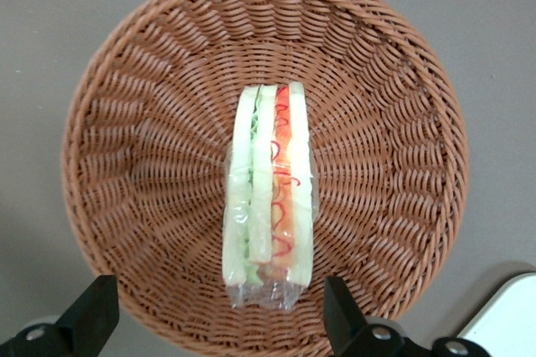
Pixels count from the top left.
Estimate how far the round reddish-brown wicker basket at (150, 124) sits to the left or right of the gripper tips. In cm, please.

left by 7.0

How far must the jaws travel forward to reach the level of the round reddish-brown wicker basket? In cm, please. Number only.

14.3

